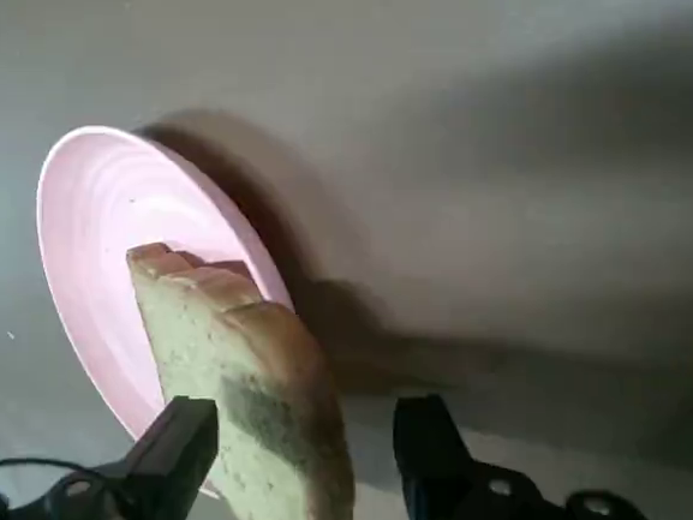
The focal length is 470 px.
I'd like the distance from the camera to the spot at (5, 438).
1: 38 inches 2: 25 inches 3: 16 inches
2
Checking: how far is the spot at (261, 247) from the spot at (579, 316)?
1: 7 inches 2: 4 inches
2
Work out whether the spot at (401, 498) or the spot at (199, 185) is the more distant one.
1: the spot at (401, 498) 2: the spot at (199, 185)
1
